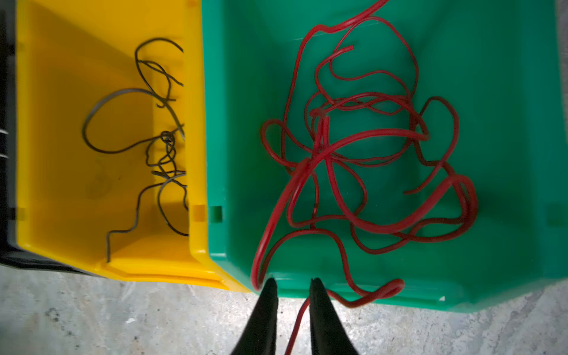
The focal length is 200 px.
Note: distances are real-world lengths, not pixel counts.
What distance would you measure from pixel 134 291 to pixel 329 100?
243 mm

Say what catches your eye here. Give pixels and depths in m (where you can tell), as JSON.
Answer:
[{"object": "overhanging strand", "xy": [373, 293]}, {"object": "green bin", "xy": [507, 122], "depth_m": 0.067}, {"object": "yellow bin", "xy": [61, 184], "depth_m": 0.125}]

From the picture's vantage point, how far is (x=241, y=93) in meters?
0.095

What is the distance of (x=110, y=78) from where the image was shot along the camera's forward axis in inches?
6.13

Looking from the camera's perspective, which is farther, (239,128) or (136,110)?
(136,110)

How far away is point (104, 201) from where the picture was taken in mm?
147

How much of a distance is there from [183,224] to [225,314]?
8.1 centimetres

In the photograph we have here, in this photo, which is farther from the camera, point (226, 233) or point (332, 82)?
point (332, 82)

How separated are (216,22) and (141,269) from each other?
16.0 cm

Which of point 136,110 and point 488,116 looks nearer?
point 488,116

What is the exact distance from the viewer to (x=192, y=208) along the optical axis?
8.7 cm

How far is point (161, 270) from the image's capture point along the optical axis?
14.2cm

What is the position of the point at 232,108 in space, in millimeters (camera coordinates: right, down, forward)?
(-26, -27, 87)

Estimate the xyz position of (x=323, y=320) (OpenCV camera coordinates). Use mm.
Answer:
(11, 47, 69)

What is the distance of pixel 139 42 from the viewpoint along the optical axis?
15.2 centimetres

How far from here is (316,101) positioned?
0.148 metres

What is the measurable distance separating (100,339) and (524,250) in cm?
33.1

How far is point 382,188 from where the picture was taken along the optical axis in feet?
0.456
